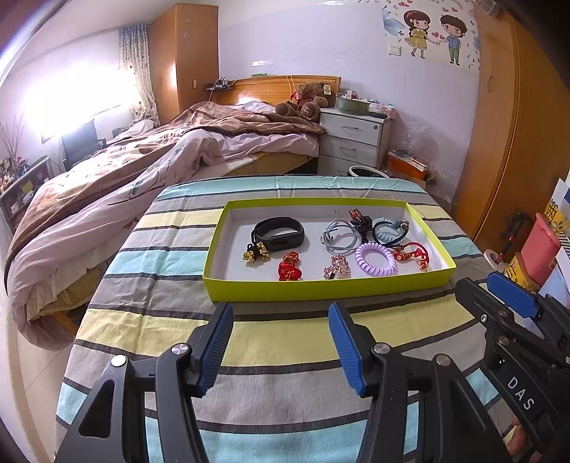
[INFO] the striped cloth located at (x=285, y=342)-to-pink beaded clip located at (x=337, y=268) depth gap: 57 mm.
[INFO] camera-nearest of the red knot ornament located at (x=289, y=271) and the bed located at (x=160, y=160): The red knot ornament.
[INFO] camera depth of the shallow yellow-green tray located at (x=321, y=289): 197 mm.
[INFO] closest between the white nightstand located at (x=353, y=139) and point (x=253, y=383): Point (x=253, y=383).
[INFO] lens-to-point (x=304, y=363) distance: 164 mm.
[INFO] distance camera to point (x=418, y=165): 1203 mm.
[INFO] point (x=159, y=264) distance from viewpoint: 243 mm.
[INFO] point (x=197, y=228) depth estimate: 305 mm.
